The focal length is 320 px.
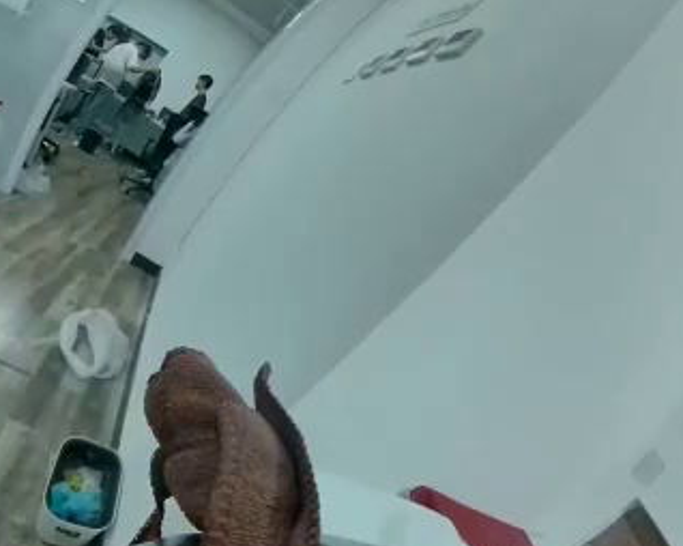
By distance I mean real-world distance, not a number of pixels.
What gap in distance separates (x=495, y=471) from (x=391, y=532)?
65.5cm

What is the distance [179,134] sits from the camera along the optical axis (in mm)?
3120

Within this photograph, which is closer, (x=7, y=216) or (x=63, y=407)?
(x=63, y=407)

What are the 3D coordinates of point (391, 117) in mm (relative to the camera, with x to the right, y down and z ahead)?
(106, -311, 673)

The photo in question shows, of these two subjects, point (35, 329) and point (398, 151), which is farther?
point (35, 329)

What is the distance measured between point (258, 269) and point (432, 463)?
20.39 inches

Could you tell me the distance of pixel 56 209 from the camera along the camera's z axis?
5.849 ft

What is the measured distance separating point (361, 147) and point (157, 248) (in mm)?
1788

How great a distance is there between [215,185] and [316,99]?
925 mm

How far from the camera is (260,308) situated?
1.873 feet

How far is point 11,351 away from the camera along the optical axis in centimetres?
75.1

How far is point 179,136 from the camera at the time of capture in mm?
3110

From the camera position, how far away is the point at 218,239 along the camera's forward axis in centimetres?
114.0

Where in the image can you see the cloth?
[220,448]

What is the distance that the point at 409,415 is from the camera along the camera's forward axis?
1.438ft

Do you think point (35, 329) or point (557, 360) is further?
point (35, 329)

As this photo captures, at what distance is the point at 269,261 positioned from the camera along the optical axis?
0.673 meters

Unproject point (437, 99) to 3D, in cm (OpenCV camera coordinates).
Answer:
(17.3, -30.6, 58.6)
